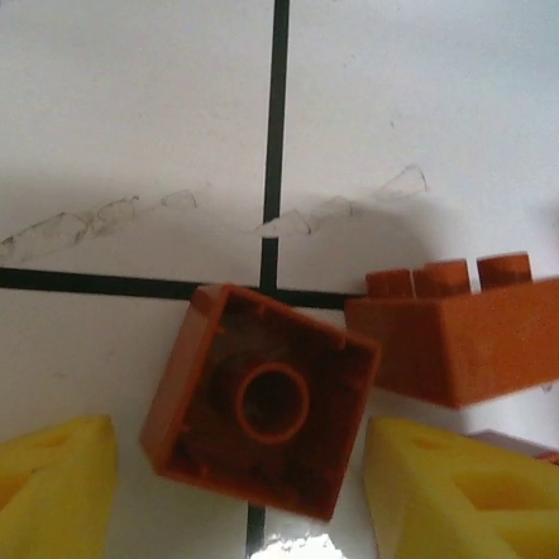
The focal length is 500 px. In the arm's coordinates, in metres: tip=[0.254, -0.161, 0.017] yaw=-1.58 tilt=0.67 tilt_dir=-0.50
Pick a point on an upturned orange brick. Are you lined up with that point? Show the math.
Upturned orange brick: pixel (262, 414)
Spot straight below the gripper: (237, 440)
Gap right in the image ≈ 0.002 m
Gap up in the image ≈ 0.006 m
Image right, in the arm's axes = (cos(yaw), sin(yaw)) = (cos(-1.58), sin(-1.58)) = (-0.009, -1.000)
Image up, in the arm's axes = (-sin(yaw), cos(yaw)) = (1.000, -0.009)
Move = gap right × image right + gap up × image up = 0.002 × (-0.009, -1.000) + 0.006 × (1.000, -0.009) = (0.006, -0.002) m
New position = tip + move = (0.254, -0.161) + (0.006, -0.002) = (0.260, -0.163) m
Length of the move = √(0.006² + (-0.002)²) = 0.006 m
Lined up (within 0.02 m)? 0.006 < 0.02, so yes
